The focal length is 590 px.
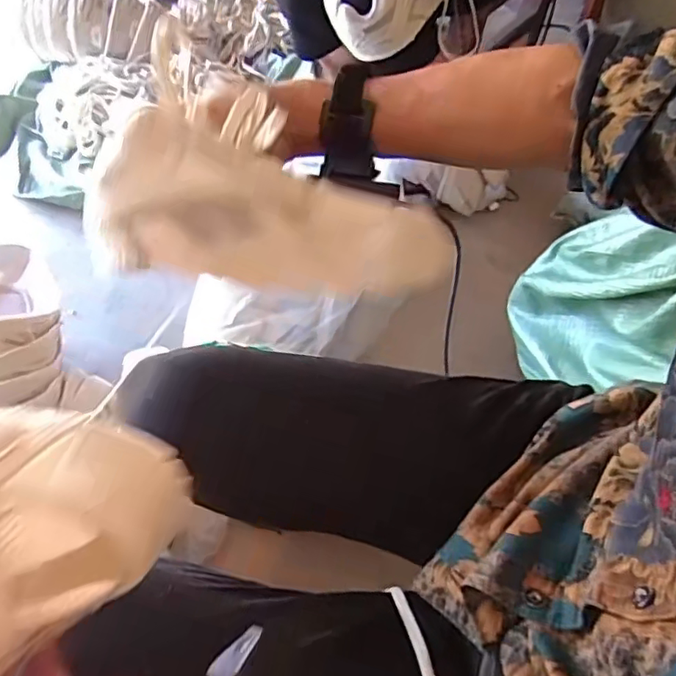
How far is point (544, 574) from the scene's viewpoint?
0.349m

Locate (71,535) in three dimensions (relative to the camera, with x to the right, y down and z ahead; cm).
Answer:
(-10.9, 8.1, 24.1)

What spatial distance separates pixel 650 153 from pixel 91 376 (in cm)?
79.1

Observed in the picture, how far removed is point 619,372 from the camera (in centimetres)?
63.0

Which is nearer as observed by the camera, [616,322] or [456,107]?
[456,107]

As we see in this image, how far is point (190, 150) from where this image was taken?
1.044 ft

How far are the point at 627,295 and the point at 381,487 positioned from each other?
366 millimetres

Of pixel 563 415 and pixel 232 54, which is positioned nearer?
pixel 563 415

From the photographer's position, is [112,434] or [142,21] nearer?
[112,434]

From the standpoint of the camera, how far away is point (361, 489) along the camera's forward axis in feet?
1.383

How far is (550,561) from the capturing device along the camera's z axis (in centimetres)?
35.0

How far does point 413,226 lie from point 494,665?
0.864ft

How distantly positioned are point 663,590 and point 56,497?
0.274 m

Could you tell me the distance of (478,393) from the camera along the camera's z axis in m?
0.446

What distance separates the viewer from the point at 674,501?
0.276 meters

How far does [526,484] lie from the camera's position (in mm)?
390

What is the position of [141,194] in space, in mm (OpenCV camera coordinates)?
(-105, -77, 314)

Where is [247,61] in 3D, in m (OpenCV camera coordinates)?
(-0.168, -0.514, 1.092)

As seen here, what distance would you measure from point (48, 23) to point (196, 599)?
3.561 feet

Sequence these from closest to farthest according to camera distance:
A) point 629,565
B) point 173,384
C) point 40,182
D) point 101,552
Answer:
point 101,552
point 629,565
point 173,384
point 40,182

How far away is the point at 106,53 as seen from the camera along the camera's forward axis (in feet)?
3.431

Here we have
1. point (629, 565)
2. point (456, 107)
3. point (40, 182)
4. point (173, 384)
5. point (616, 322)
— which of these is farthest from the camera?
point (40, 182)

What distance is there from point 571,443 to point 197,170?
0.296 metres
